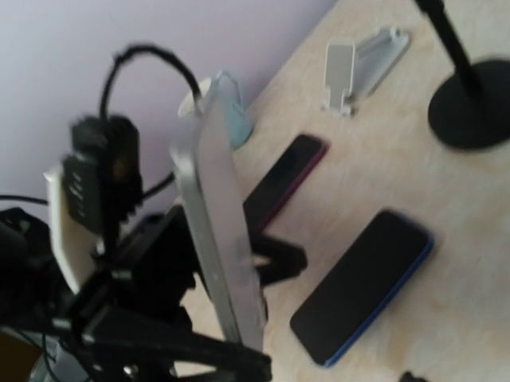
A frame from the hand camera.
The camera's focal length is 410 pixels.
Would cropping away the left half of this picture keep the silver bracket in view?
yes

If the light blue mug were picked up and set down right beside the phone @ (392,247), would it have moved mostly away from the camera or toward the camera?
toward the camera

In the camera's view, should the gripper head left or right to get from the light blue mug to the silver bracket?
right

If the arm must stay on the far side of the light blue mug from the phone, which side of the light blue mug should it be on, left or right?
left

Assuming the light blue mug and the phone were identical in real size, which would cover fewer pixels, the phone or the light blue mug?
the light blue mug

